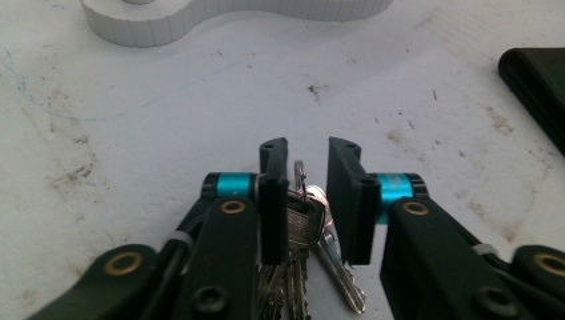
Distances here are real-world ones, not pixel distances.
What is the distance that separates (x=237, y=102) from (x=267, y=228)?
0.087 metres

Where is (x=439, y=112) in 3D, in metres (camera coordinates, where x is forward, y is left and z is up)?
(0.170, -0.092, 0.028)

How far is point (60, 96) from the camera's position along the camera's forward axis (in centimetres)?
13.2

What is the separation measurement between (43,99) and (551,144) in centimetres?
27.3

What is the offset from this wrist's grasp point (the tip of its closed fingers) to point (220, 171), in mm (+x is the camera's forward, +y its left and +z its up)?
(13, 37, 3)

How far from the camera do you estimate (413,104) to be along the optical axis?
17.0 cm

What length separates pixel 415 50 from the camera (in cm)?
20.0

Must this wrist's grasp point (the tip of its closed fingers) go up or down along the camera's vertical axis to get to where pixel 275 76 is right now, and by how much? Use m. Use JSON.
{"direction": "up", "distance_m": 0.054}

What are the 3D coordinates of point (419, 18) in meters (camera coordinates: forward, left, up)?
(0.224, -0.106, 0.111)

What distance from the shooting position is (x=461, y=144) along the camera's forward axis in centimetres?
16.0

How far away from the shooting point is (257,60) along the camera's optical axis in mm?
167

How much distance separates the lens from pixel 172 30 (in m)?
0.160

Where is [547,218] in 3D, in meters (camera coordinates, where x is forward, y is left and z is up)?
(0.143, -0.132, -0.029)

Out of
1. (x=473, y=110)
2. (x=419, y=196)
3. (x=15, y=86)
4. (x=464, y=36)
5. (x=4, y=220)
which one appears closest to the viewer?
(x=419, y=196)

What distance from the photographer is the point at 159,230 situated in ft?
0.358

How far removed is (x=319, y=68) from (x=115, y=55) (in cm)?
11.2

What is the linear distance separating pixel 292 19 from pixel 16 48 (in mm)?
153

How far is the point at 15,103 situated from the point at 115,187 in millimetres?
64

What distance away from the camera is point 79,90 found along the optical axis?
136 millimetres

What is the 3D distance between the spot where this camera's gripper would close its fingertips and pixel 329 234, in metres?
0.026

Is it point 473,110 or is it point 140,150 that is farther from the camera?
point 473,110

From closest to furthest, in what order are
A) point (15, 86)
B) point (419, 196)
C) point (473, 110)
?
point (419, 196), point (15, 86), point (473, 110)

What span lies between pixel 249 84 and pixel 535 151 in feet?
0.553

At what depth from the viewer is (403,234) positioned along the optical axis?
2.43 inches

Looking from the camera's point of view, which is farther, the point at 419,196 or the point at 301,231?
the point at 301,231

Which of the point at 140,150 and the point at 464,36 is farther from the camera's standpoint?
the point at 464,36

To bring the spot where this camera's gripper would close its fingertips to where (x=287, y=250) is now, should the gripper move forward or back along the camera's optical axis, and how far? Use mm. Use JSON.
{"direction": "back", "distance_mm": 33}
